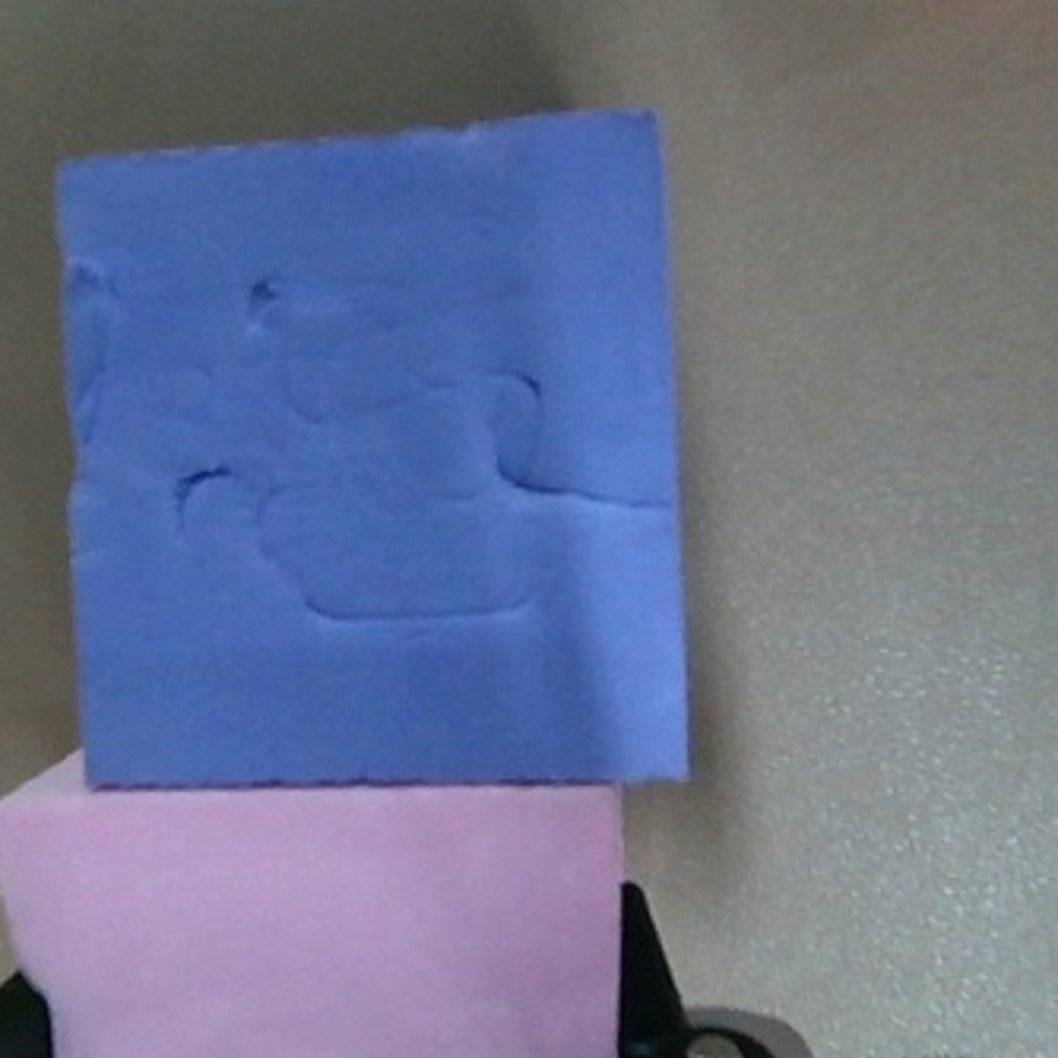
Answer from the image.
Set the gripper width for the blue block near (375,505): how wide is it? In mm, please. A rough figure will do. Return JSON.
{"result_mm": 55}

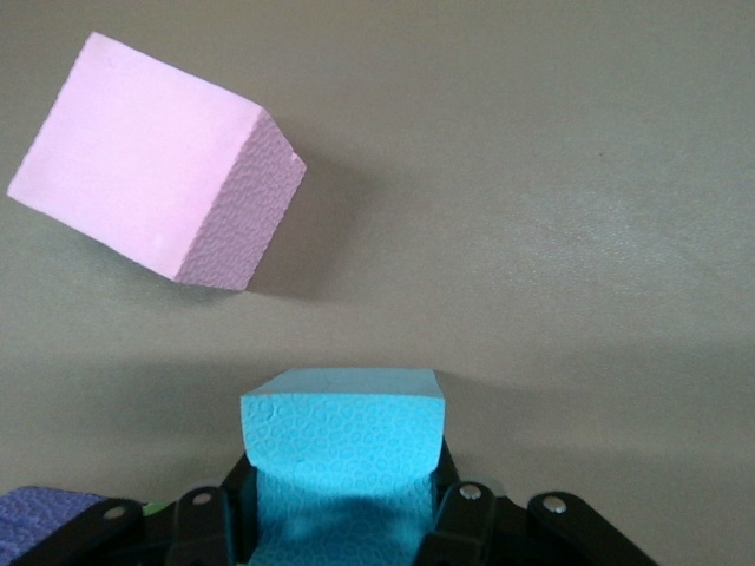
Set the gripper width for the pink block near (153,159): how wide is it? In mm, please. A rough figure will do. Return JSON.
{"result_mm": 58}

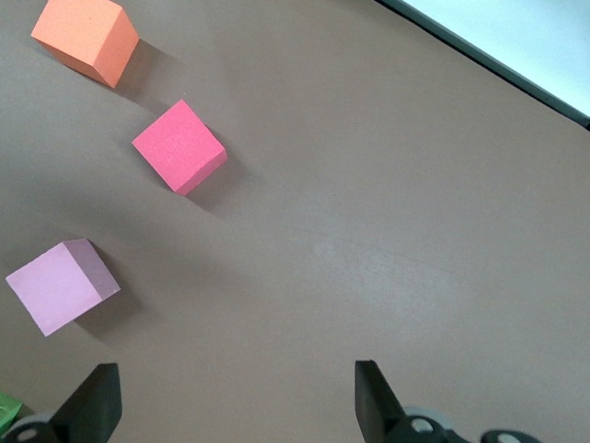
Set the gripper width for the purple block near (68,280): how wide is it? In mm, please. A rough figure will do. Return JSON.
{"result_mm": 77}

